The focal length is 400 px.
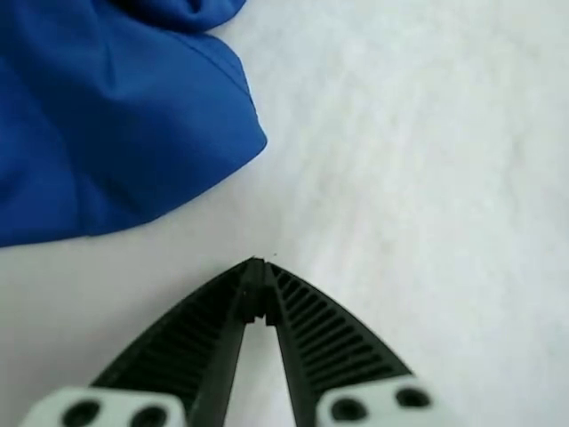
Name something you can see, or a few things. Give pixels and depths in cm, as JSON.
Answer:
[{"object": "blue shirt", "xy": [99, 124], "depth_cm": 11.5}]

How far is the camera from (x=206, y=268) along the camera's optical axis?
140 mm

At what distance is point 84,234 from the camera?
144 mm

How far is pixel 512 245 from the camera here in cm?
12.8

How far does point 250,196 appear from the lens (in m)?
0.140

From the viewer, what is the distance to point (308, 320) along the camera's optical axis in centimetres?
9.9

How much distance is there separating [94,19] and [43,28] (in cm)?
1.3

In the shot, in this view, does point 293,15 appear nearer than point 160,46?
No

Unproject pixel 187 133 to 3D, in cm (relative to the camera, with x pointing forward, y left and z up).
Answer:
(11.5, 2.8, 2.3)

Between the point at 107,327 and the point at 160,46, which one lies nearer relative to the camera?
the point at 160,46

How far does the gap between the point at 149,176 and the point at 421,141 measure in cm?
8.9

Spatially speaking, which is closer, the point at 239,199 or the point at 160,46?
the point at 160,46

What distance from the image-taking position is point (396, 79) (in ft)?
0.447

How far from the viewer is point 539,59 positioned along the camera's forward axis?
0.430ft

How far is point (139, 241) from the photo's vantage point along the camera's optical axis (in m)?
0.144

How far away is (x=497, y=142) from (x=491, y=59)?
1.10 inches

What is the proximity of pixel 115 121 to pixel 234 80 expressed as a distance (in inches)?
1.49

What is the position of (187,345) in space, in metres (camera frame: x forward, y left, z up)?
(0.092, 0.022, -0.030)
